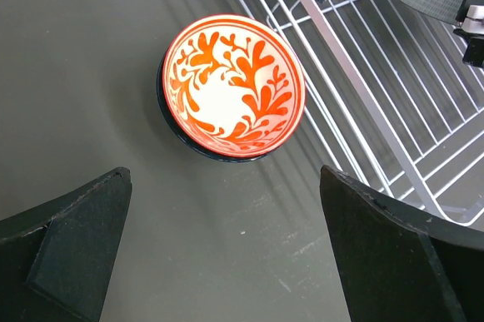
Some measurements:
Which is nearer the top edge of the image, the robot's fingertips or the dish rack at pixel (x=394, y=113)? the dish rack at pixel (x=394, y=113)
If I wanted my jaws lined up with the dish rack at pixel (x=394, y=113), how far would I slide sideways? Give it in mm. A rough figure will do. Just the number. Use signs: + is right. 199
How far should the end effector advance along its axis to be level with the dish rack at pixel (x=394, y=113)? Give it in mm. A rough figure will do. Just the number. 181
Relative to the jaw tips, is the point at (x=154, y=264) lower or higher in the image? lower
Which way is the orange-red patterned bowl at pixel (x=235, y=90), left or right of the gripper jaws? right
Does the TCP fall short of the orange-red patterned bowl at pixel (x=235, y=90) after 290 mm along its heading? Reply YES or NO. NO
